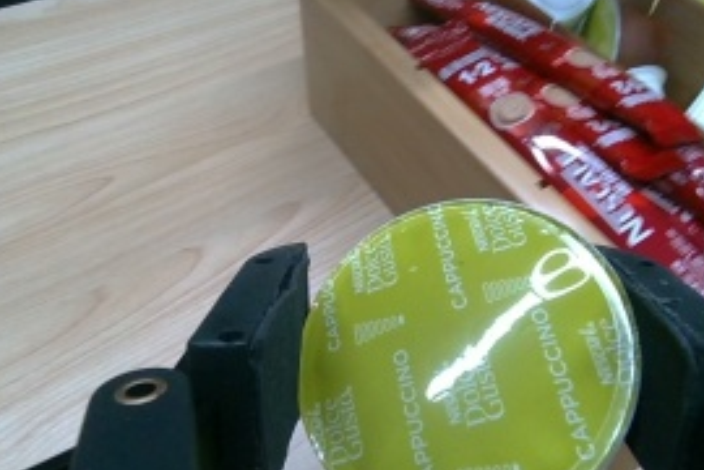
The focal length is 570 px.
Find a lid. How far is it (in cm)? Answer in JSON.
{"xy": [470, 366], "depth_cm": 7.3}
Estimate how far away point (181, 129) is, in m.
0.292
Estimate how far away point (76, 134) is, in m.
0.285
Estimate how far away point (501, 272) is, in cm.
7.7
